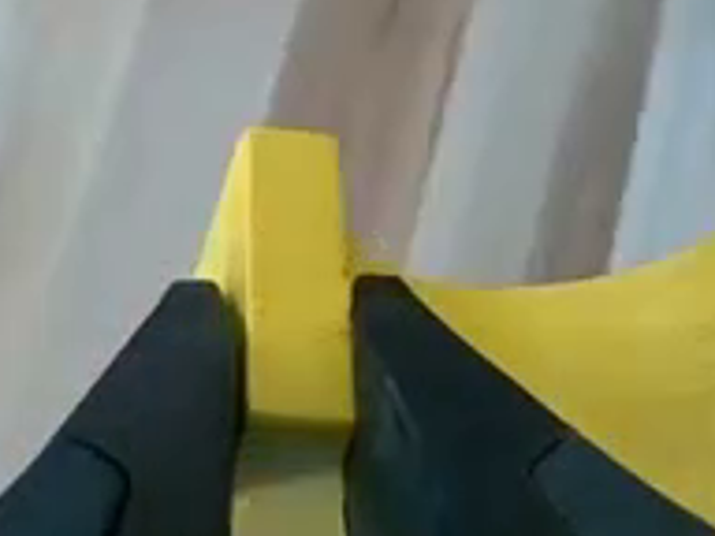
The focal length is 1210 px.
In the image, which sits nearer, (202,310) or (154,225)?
(202,310)

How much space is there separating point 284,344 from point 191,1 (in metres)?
0.235

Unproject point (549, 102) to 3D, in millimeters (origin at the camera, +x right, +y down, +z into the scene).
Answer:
(44, -39, 291)

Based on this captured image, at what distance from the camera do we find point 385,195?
0.962ft

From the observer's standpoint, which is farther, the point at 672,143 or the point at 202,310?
the point at 672,143

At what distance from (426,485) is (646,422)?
0.179ft

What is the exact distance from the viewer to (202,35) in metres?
0.314

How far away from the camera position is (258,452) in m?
0.098

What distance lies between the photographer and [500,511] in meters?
0.071

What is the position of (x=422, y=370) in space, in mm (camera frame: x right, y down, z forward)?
(4, 7, 89)

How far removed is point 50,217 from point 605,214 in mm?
138

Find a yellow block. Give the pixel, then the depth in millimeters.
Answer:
(605, 370), 129 millimeters

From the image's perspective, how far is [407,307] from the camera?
103 mm

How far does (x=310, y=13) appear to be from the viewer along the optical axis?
0.309 metres

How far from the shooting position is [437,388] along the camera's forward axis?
0.284 ft

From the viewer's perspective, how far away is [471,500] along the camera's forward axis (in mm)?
73

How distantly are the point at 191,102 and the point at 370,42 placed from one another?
4.8cm
